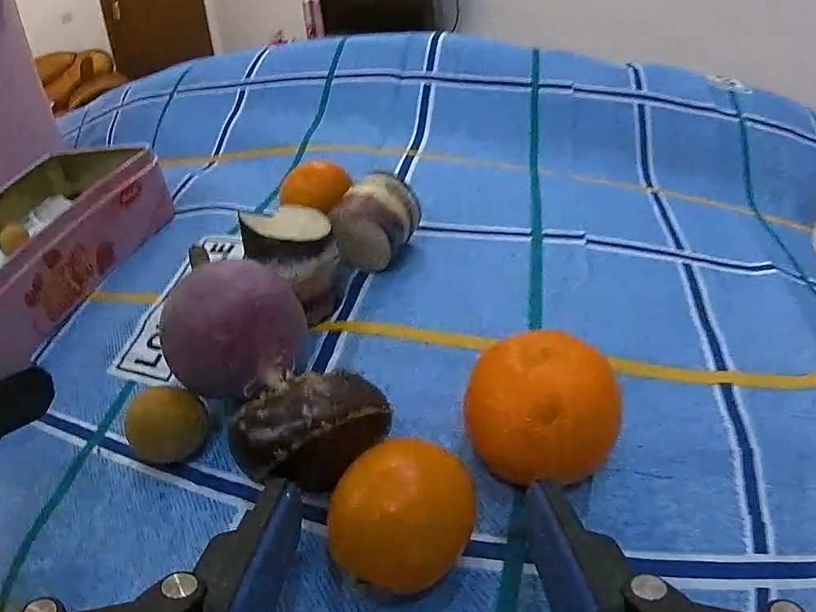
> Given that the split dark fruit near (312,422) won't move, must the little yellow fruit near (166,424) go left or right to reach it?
Right
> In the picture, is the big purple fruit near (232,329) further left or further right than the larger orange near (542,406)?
Left
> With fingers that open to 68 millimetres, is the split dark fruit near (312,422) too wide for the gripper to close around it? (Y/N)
N
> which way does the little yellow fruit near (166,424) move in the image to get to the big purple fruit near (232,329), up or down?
Up
